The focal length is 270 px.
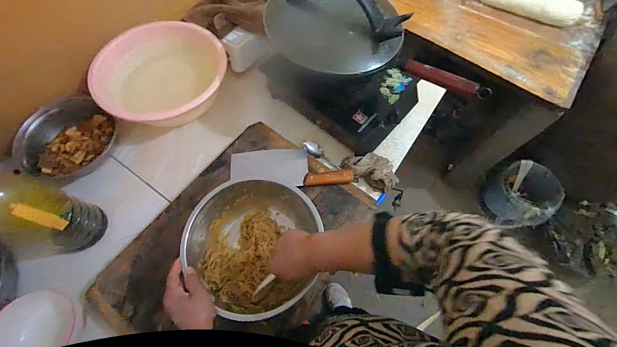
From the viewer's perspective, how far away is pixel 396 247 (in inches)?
13.09

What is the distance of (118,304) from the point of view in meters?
0.550

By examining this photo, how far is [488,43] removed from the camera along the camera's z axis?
100.4 cm

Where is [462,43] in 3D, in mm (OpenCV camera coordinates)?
(575, -487, 1016)

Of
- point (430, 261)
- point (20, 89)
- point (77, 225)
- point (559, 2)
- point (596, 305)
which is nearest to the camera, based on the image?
point (430, 261)

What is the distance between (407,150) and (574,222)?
1.110 meters

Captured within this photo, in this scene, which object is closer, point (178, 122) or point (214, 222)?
point (214, 222)

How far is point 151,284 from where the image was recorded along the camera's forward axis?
581 millimetres

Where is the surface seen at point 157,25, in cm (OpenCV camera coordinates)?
(-44.5, -43.4, 79.8)

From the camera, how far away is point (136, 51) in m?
0.774

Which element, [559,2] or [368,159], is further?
[559,2]

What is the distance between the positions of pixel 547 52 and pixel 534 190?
69.0 cm

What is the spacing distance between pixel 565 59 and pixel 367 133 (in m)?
0.788

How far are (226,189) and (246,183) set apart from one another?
0.143ft

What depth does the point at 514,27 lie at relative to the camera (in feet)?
3.337

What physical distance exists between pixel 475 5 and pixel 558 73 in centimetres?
40.0

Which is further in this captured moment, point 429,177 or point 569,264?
point 429,177

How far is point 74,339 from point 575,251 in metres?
1.744

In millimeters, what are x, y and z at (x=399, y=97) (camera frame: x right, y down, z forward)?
(238, -199, 715)

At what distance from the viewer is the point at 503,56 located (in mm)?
981

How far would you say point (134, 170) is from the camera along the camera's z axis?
71.6 cm

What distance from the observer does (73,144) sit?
0.683 metres

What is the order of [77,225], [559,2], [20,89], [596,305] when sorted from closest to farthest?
[77,225] < [20,89] < [559,2] < [596,305]
